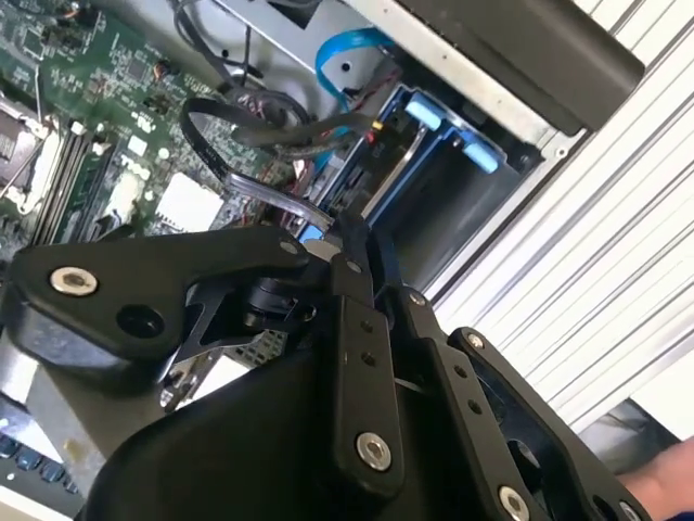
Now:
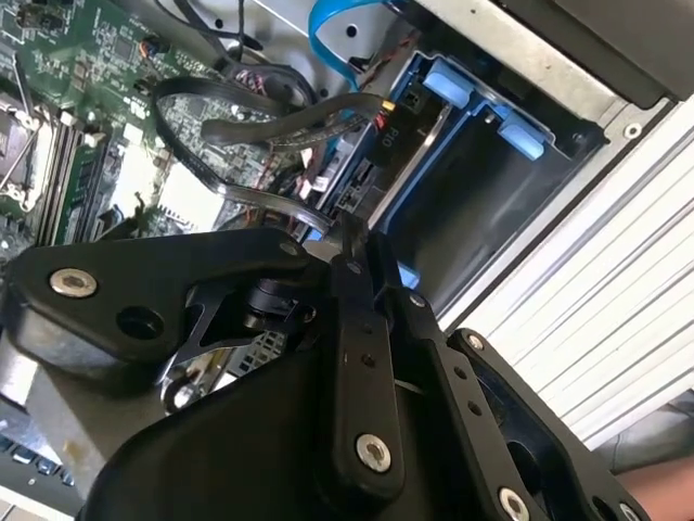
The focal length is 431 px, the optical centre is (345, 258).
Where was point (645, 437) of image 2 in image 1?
[601, 451]
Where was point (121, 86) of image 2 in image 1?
[131, 102]
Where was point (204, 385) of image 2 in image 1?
[189, 387]
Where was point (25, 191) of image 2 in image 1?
[25, 194]
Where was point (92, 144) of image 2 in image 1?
[99, 153]
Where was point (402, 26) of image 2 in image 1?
[388, 65]
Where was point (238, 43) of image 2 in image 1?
[242, 71]
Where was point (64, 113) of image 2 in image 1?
[75, 123]
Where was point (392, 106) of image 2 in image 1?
[380, 126]
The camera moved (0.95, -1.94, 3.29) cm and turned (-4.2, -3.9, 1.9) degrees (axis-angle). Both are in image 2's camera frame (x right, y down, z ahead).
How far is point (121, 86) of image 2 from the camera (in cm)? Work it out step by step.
In image 1: (131, 102)
Lens distortion: small
Corrected for the turn = (131, 102) rotated by (4.2, 3.9, -1.9) degrees = (155, 78)
Parallax in x = 155 − 121 = 34 px
Pixels from centre = 155 − 345 = -190 px
Depth = (focal length × move right − pixels from centre × move ahead) / parallax = (431 × 0.95 − (-190) × 3.29) / 34 = (409.45 − (-625.1)) / 34 = 1034.55 / 34 = 30.4 cm
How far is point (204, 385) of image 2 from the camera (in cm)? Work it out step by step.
In image 1: (189, 387)
Lens distortion: small
Corrected for the turn = (189, 387) rotated by (4.2, 3.9, -1.9) degrees = (228, 355)
Parallax in y = 355 − 385 = -30 px
Pixels from centre = 355 − 258 = 97 px
Depth = (focal length × move down − pixels from centre × move ahead) / parallax = (431 × (-1.94) − 97 × 3.29) / (-30) = (-836.14 − 319.13) / (-30) = -1155.27 / (-30) = 38.5 cm
